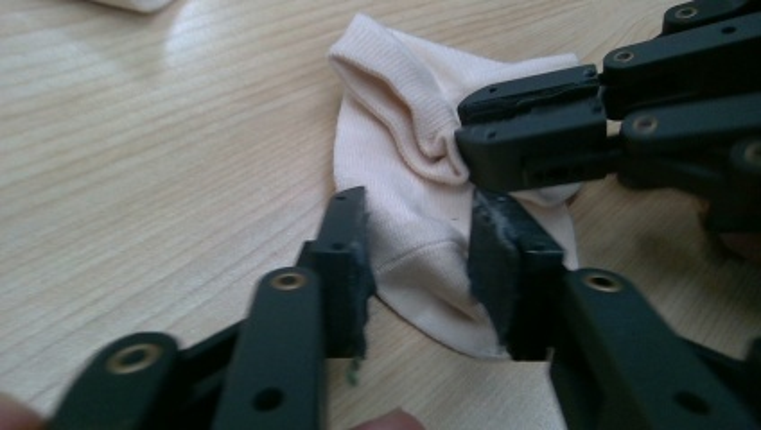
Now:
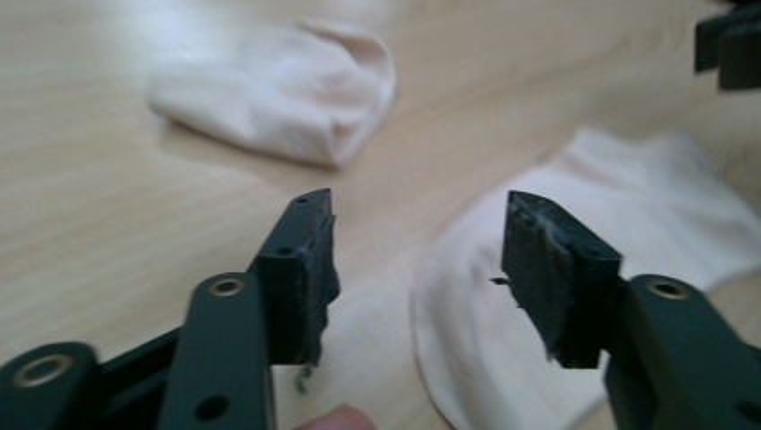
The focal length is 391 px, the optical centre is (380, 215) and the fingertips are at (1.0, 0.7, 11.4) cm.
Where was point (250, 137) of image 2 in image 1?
out of view
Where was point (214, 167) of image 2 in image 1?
out of view
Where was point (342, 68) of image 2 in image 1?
out of view
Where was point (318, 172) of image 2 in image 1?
[121, 17]
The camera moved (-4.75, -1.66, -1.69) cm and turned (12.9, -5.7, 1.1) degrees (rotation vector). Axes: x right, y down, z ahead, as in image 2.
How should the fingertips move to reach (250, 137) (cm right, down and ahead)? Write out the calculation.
In image 1: out of view, so can't triangulate
Depth ≈ 16.0 cm
Right of the camera = (x − centre x) × depth ÷ focal length = (250 − 380) × 16.0 ÷ 391 = -5.3 cm
Down from the camera = (y − centre y) × depth ÷ focal length = (137 − 215) × 16.0 ÷ 391 = -3.2 cm
Offset = (right, down, depth) − fingertips = (-5.3, -3.2, 16.0) − (1.0, 0.7, 11.4) = (-6.3, -3.9, 4.6) cm
If I closed now, would that point be between the fingertips? no
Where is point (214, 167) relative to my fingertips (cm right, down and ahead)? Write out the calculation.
In image 1: out of view, so can't triangulate
Depth ≈ 15.8 cm
Right of the camera = (x − centre x) × depth ÷ focal length = (214 − 380) × 15.8 ÷ 391 = -6.7 cm
Down from the camera = (y − centre y) × depth ÷ focal length = (167 − 215) × 15.8 ÷ 391 = -1.9 cm
Offset = (right, down, depth) − fingertips = (-6.7, -1.9, 15.8) − (1.0, 0.7, 11.4) = (-7.7, -2.6, 4.4) cm
If I closed now, would that point be between the fingertips? no
